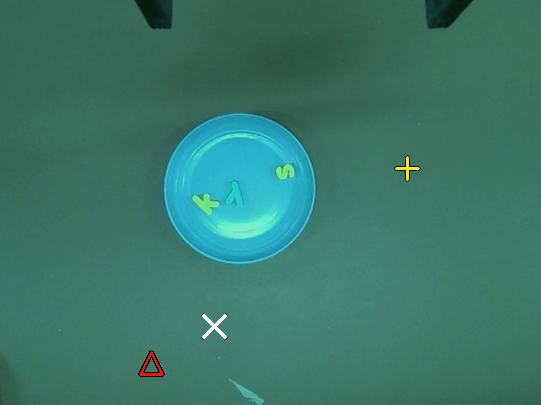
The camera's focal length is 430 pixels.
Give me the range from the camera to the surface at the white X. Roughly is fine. Estimated at 58 centimeters.
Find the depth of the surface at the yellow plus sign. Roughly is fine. The camera is 58 centimeters from the surface at the yellow plus sign.
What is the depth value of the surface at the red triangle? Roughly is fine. That's 58 centimeters.
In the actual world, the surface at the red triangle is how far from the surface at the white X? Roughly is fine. roughly 10 centimeters
